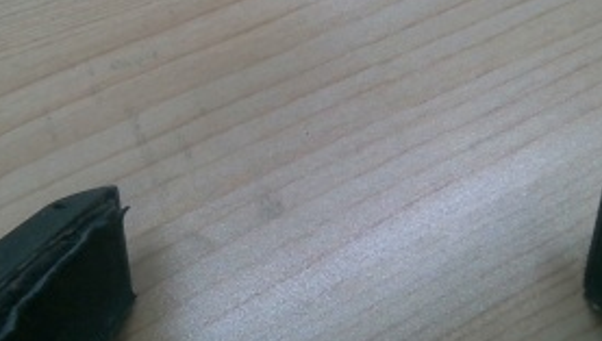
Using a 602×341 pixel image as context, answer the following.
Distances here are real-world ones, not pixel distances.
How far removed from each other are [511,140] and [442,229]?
30 mm

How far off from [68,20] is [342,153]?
0.086 m

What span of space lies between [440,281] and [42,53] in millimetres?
117

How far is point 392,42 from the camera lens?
0.417ft

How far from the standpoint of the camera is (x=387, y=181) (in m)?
0.109

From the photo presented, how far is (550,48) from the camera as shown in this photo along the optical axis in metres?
0.125

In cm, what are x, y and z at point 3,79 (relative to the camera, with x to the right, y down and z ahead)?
(-7.8, -2.4, 12.5)

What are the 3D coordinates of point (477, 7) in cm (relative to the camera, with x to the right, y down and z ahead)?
(5.0, -4.6, 13.2)

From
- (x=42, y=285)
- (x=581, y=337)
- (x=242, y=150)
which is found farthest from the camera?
(x=242, y=150)

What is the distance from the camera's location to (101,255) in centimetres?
7.7

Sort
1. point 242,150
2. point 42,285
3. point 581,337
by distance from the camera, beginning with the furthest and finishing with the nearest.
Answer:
point 242,150 → point 581,337 → point 42,285

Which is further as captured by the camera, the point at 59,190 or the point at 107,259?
the point at 59,190

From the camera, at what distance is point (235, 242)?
10.4cm

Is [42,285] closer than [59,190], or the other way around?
[42,285]

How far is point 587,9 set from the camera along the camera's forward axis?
13.1 cm

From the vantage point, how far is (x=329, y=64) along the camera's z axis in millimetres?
124

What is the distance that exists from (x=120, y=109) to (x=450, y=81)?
0.084 m

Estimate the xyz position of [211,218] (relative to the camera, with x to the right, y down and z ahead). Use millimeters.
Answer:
(-20, 11, 106)

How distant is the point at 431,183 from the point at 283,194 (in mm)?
34

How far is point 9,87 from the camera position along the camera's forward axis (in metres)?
0.123

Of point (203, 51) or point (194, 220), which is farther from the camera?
point (203, 51)

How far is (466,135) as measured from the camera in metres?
0.114

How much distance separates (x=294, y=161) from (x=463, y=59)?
0.176 ft
